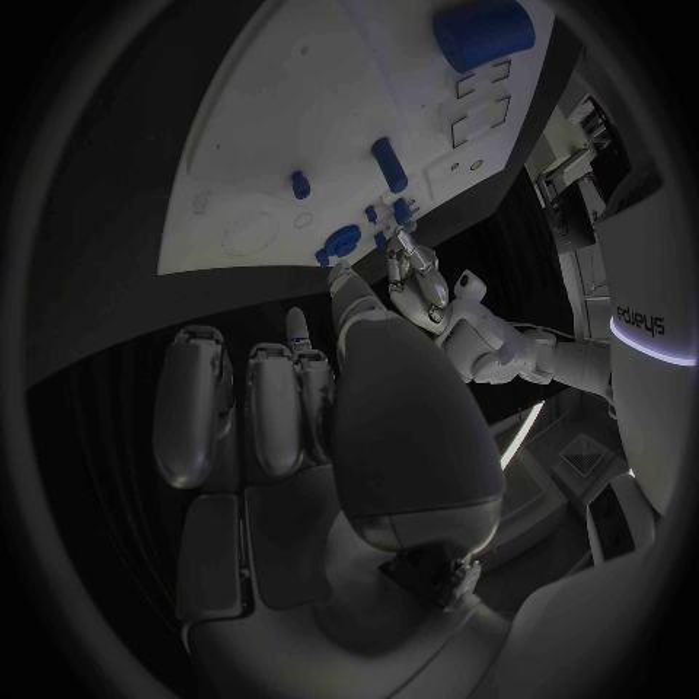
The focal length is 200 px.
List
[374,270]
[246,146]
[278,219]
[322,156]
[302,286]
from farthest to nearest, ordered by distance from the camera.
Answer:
[374,270], [302,286], [278,219], [322,156], [246,146]

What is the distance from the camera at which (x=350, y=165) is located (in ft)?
0.456

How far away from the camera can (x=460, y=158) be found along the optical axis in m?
0.177

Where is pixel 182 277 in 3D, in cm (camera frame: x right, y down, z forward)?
(-18.3, -6.4, 17.0)

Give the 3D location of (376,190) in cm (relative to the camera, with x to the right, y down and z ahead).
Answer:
(3.9, -15.8, 21.1)

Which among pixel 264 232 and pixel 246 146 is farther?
pixel 264 232

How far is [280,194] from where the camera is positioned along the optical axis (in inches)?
5.34

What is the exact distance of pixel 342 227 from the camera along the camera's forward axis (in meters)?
0.269

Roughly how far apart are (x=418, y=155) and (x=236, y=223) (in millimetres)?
202

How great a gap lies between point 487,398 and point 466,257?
2.590 feet

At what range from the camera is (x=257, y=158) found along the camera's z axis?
9.4 cm

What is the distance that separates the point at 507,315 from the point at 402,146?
142.1 cm

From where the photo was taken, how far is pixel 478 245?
1098 millimetres

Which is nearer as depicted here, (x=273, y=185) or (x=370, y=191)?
(x=273, y=185)

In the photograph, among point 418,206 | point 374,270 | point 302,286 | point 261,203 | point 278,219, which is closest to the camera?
point 261,203

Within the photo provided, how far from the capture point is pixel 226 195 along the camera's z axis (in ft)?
0.395

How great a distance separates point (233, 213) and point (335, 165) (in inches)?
3.73

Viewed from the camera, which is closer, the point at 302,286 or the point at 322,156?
the point at 322,156

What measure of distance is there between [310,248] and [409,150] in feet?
0.580

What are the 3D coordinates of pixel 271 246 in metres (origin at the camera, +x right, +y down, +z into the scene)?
(-0.093, -0.103, 0.225)

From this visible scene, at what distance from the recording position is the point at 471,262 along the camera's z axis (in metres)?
1.097

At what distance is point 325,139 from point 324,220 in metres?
0.125

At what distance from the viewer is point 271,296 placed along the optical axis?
390 mm
